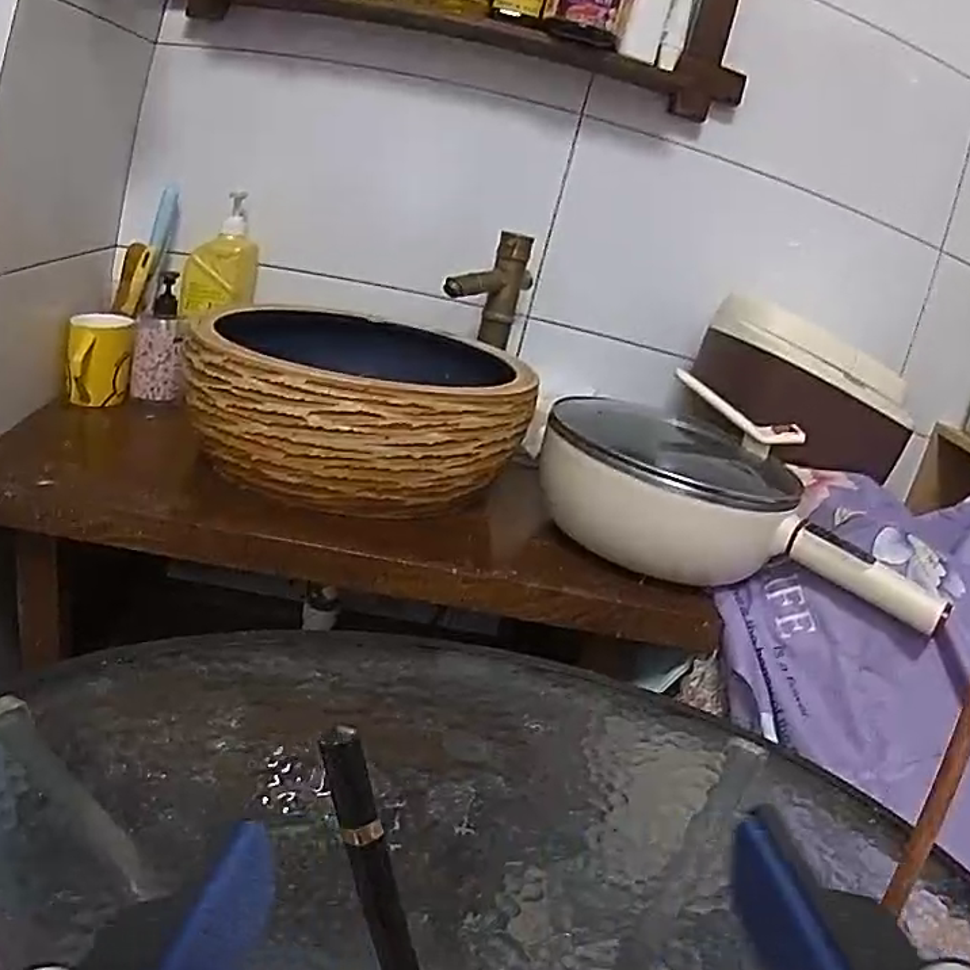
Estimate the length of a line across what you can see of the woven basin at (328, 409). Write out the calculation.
Real span: about 33.9 cm
Edges: (187, 387), (519, 442)
Apparent span = sqrt((519 - 187)^2 + (442 - 387)^2) = 337 px
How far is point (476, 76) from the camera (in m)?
0.949
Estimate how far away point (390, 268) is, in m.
1.063
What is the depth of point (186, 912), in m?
0.088
